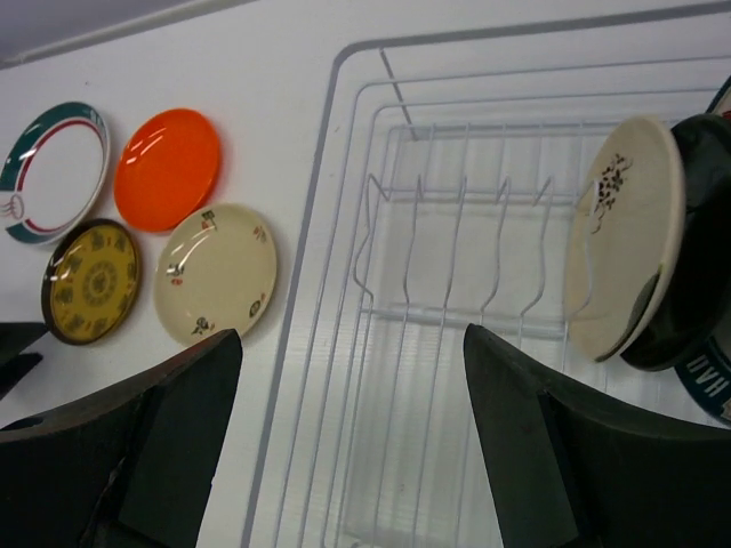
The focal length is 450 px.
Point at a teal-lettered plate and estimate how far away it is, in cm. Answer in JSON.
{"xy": [54, 168], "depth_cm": 60.0}
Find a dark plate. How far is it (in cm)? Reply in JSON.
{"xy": [697, 299], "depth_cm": 21.0}
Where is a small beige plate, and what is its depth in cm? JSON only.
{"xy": [217, 265], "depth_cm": 47.2}
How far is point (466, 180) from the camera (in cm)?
39.8
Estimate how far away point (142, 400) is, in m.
0.087
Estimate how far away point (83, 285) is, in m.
0.535
